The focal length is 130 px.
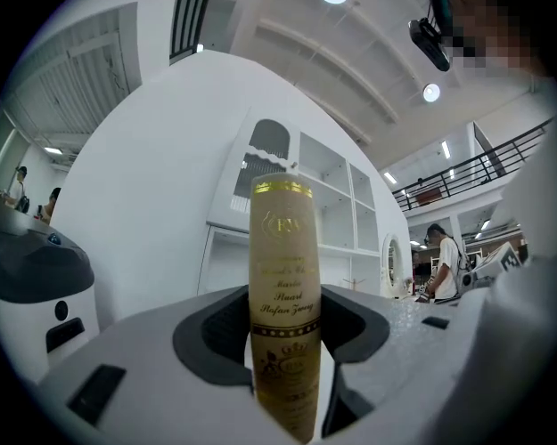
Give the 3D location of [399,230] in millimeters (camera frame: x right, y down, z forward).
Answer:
(1855, 131, 1647)

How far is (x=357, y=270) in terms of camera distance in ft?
2.86

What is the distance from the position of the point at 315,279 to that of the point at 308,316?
26mm

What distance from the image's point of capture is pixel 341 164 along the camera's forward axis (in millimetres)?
867

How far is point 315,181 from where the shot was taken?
64.1 cm

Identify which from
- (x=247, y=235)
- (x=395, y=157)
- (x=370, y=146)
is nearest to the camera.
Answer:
(x=247, y=235)

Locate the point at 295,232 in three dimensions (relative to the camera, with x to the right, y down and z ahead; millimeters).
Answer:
(11, 7, 90)

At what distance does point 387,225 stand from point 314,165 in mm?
1295

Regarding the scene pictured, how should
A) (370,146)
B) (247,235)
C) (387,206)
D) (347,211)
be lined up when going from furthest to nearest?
(370,146) → (387,206) → (347,211) → (247,235)

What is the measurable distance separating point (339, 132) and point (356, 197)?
1161 mm

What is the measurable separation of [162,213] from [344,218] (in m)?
0.96

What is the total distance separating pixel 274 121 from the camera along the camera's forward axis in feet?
1.99

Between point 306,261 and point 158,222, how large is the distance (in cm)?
70.1

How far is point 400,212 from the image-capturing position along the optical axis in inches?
74.07

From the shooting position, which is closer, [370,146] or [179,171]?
[179,171]

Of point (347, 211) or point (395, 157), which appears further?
point (395, 157)

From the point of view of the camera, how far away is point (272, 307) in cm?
7.7

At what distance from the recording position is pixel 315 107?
1.46 meters

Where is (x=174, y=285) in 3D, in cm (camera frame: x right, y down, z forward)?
(-44.8, 27.1, 46.3)

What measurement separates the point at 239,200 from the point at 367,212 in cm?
88.6

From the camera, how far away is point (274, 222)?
0.304 feet

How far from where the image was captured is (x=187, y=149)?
0.63 m

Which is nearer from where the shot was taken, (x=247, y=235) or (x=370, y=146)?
(x=247, y=235)
